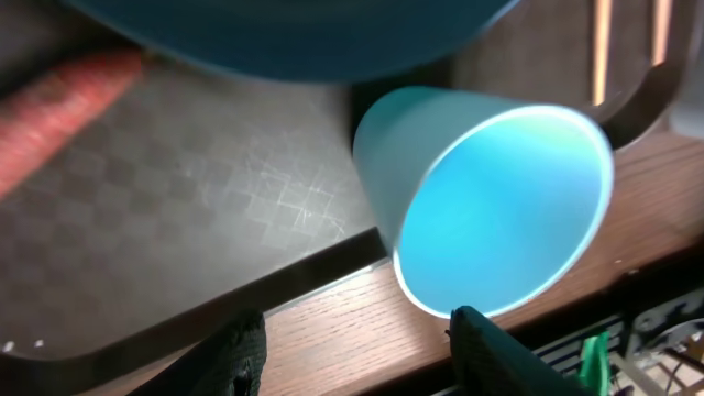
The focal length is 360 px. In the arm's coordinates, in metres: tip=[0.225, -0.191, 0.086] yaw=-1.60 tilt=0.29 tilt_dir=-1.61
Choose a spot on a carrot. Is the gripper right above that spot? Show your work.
Carrot: at (62, 100)
Going straight down, the gripper lands at: (297, 183)
Offset right in the image ≈ -0.080 m
Offset up in the image ≈ 0.048 m
Image right, in the arm's axes = (cos(yaw), sin(yaw)) = (cos(-1.60), sin(-1.60)) = (-0.029, -1.000)
Image up, in the arm's axes = (-sin(yaw), cos(yaw)) = (1.000, -0.029)
Move = offset right × image right + offset up × image up = -0.080 × (-0.029, -1.000) + 0.048 × (1.000, -0.029) = (0.050, 0.079) m
New position = tip + move = (0.225, -0.191) + (0.050, 0.079) = (0.275, -0.112) m
Distance to move = √(0.050² + 0.079²) = 0.093 m
Lined up (within 0.02 m)? 0.093 ≥ 0.02, so no
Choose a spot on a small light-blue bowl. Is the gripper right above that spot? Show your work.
Small light-blue bowl: at (485, 168)
Going straight down, the gripper lands at: (297, 183)
Offset right in the image ≈ 0.082 m
Offset up in the image ≈ 0.012 m
Image right, in the arm's axes = (cos(yaw), sin(yaw)) = (cos(-1.60), sin(-1.60)) = (-0.029, -1.000)
Image up, in the arm's axes = (-sin(yaw), cos(yaw)) = (1.000, -0.029)
Move = offset right × image right + offset up × image up = 0.082 × (-0.029, -1.000) + 0.012 × (1.000, -0.029) = (0.010, -0.082) m
New position = tip + move = (0.225, -0.191) + (0.010, -0.082) = (0.235, -0.273) m
Distance to move = √(0.010² + (-0.082)²) = 0.083 m
Lined up (within 0.02 m)? 0.083 ≥ 0.02, so no
